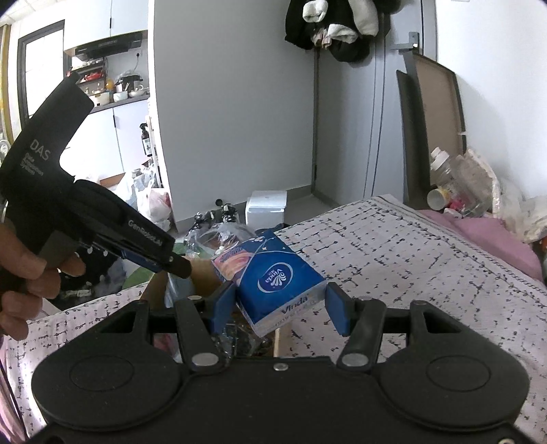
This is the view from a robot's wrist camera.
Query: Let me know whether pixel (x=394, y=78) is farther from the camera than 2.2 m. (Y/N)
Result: N.
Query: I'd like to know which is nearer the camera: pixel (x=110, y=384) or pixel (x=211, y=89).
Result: Of pixel (x=110, y=384) and pixel (x=211, y=89), nearest the camera position is pixel (x=110, y=384).
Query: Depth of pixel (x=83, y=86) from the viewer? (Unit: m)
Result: Pixel (x=83, y=86) lies at roughly 1.70 m from the camera.
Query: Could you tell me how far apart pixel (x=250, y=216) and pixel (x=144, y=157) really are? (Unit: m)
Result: The real-world distance between pixel (x=250, y=216) and pixel (x=144, y=157) is approximately 1.50 m.
